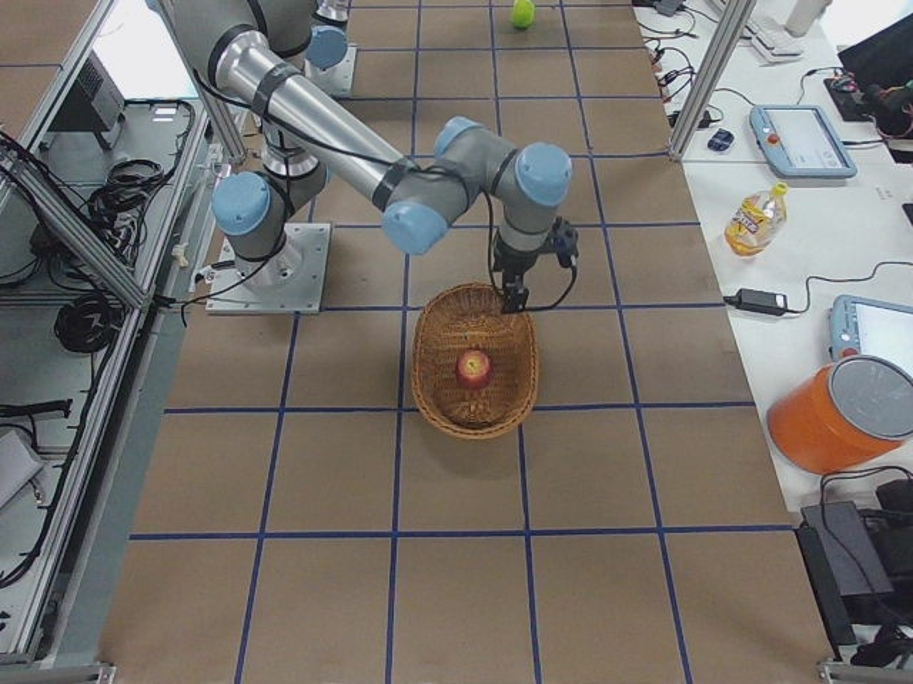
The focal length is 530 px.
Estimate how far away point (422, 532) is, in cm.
94.8
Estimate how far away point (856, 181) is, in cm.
146.4
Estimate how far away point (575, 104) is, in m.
1.526
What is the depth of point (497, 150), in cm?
72.8
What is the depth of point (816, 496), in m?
1.039
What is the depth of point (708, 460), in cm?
100.5
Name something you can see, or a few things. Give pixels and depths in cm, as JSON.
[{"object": "black electronics box", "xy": [859, 560], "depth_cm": 90.5}, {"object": "aluminium frame post", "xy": [723, 42], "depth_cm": 113.0}, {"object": "dark blue checkered pouch", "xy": [719, 141], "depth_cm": 153.3}, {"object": "orange cylindrical container", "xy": [858, 408], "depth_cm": 91.9}, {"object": "orange juice bottle", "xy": [759, 217], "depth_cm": 125.0}, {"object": "coiled black cable", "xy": [87, 322], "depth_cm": 200.0}]
